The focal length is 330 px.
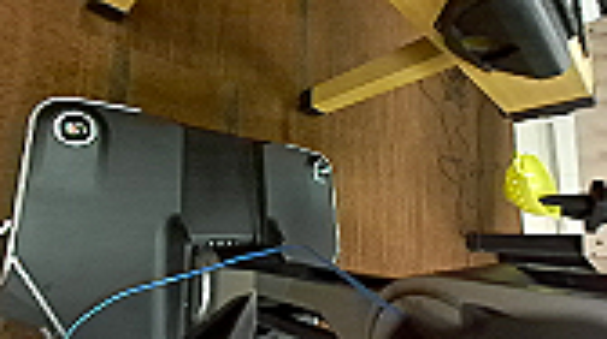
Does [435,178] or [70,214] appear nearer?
[70,214]

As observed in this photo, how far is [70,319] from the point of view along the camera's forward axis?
1.481 ft

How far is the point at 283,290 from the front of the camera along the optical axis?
0.40 m

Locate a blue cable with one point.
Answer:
[182, 275]

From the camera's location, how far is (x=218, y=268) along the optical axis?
48.4 cm

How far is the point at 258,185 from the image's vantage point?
2.418ft

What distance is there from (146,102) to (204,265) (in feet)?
1.73

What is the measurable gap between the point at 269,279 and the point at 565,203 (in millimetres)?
550

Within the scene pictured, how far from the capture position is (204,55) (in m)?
0.98

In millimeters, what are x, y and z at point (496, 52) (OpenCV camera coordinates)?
(277, -169, 468)

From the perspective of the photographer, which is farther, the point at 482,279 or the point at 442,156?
the point at 442,156

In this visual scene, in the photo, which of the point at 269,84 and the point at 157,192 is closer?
the point at 157,192

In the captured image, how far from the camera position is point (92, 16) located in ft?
2.58

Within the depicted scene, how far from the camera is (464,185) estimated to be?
208.6 cm

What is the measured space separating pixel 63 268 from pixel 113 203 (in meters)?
0.11

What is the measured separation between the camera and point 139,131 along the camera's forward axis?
1.874 feet

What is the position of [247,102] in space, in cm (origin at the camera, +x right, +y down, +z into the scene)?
(-18.0, -21.7, 106.0)

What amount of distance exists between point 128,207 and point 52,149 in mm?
134
